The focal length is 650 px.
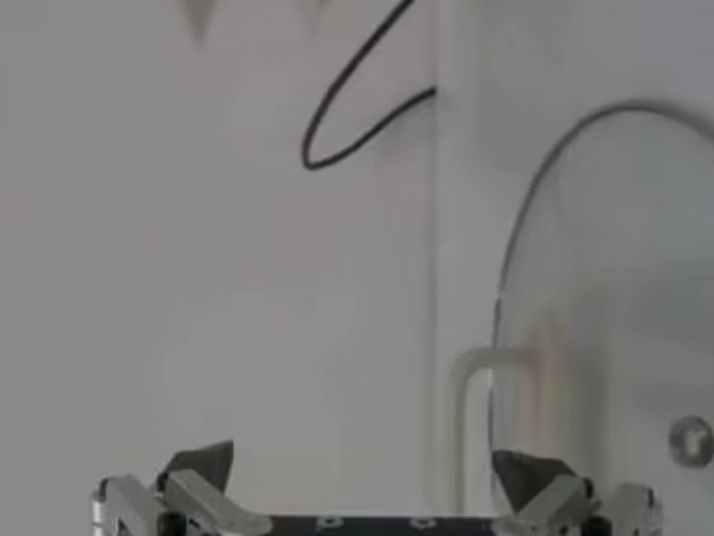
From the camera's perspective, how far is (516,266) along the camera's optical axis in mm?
369

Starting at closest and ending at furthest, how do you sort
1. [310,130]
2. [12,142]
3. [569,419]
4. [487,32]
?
[569,419] < [487,32] < [310,130] < [12,142]

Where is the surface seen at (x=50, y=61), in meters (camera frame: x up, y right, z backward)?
(0.187, -0.280, -0.584)

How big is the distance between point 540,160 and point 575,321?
108mm

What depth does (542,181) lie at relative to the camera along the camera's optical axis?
33.3 centimetres

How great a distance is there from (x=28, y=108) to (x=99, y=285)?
17.1 centimetres

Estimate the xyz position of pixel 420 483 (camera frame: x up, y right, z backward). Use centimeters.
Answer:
(-20.6, 6.0, -60.9)

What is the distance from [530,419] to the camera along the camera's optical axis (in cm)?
26.0

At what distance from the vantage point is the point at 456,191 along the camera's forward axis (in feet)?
1.771

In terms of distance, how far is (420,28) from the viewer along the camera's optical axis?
2.055 feet

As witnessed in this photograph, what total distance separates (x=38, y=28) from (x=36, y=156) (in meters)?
0.116

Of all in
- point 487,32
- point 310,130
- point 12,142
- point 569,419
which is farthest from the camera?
point 12,142

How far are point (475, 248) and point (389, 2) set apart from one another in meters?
0.283

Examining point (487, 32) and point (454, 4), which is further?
point (454, 4)

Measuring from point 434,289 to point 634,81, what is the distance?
0.373 meters

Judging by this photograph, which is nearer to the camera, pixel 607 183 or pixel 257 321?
pixel 607 183

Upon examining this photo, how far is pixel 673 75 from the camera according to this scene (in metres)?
0.229

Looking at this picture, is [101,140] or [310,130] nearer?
[310,130]

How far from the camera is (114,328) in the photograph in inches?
23.10

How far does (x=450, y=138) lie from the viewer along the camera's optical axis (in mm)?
558

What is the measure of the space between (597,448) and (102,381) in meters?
0.465

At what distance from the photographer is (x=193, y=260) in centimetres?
59.6

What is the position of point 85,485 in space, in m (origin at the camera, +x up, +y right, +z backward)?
(-0.202, -0.253, -0.578)
